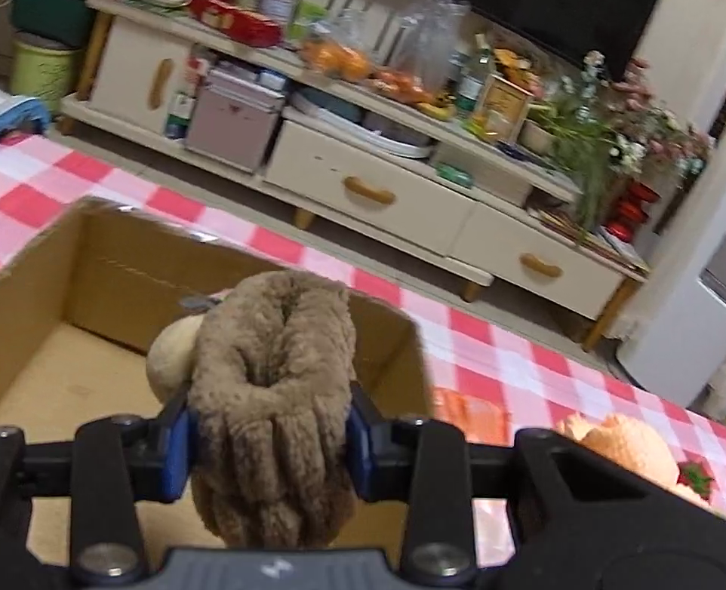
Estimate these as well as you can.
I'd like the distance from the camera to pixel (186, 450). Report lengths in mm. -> 110 millimetres
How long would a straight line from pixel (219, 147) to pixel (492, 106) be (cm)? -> 69.9 centimetres
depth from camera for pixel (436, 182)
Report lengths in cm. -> 134.3 centimetres
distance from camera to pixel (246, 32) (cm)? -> 118.1 centimetres
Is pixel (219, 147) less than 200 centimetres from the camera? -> yes
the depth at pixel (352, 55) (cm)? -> 122.5 centimetres
